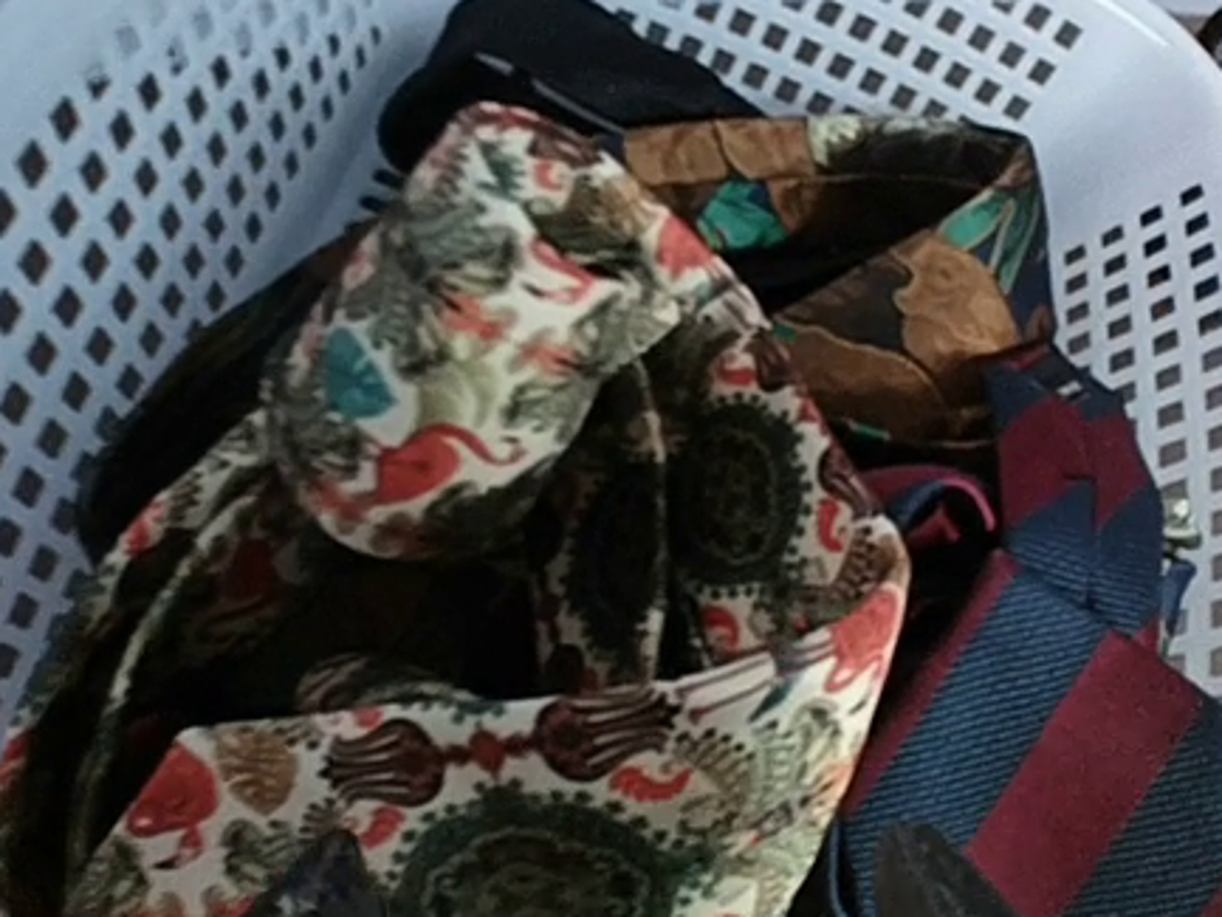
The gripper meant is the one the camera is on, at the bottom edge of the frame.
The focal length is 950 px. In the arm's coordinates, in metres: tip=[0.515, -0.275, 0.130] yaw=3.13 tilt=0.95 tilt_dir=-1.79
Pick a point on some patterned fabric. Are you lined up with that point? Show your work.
Patterned fabric: at (526, 599)
Going straight down, the gripper lands at: (587, 869)
Offset right in the picture ~ -0.002 m
Offset up in the picture ~ 0.048 m
Picture right, in the arm's axes = (cos(yaw), sin(yaw)) = (cos(3.13), sin(3.13)) = (-1.000, 0.012)
Picture up, in the arm's axes = (-sin(yaw), cos(yaw)) = (-0.012, -1.000)
Move = offset right * picture right + offset up * picture up = -0.002 * (-1.000, 0.012) + 0.048 * (-0.012, -1.000) = (0.001, -0.048) m
Goal = tip + move = (0.515, -0.275) + (0.001, -0.048) = (0.516, -0.323) m
Length of the move = sqrt(0.001**2 + (-0.048)**2) = 0.048 m
Lined up (within 0.02 m)? 0.048 >= 0.02, so no
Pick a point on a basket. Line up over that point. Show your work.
Basket: at (150, 134)
Going straight down, the gripper lands at: (587, 869)
Offset right in the picture ~ -0.086 m
Offset up in the picture ~ 0.124 m
Picture right, in the arm's axes = (cos(yaw), sin(yaw)) = (cos(3.13), sin(3.13)) = (-1.000, 0.012)
Picture up, in the arm's axes = (-sin(yaw), cos(yaw)) = (-0.012, -1.000)
Move = offset right * picture right + offset up * picture up = -0.086 * (-1.000, 0.012) + 0.124 * (-0.012, -1.000) = (0.085, -0.125) m
Goal = tip + move = (0.515, -0.275) + (0.085, -0.125) = (0.600, -0.400) m
Length of the move = sqrt(0.085**2 + (-0.125)**2) = 0.151 m
Lined up before the move (within 0.02 m)? 0.151 >= 0.02, so no
